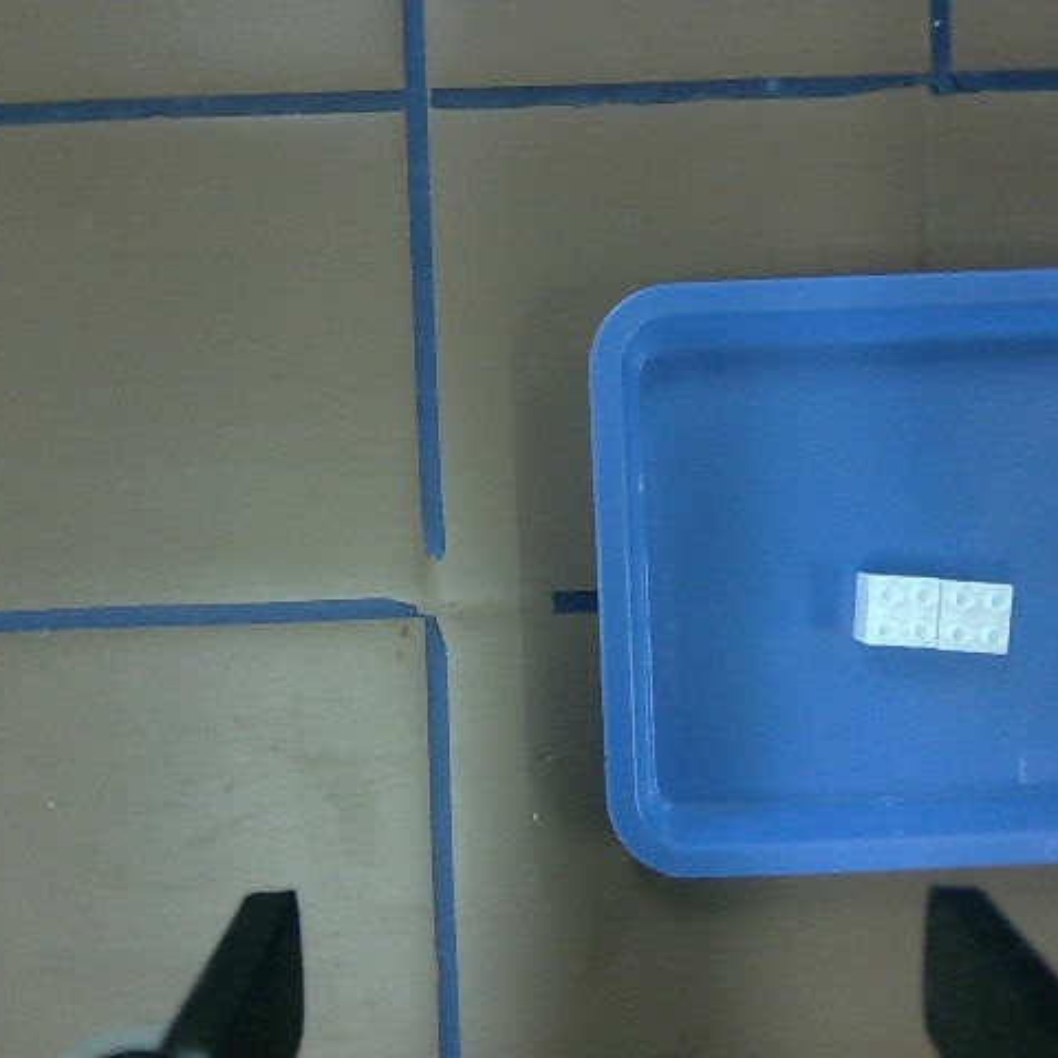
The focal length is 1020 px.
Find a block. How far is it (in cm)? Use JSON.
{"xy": [898, 607], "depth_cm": 46.5}
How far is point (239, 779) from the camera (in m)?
0.489
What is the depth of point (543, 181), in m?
0.481
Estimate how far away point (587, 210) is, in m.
0.482
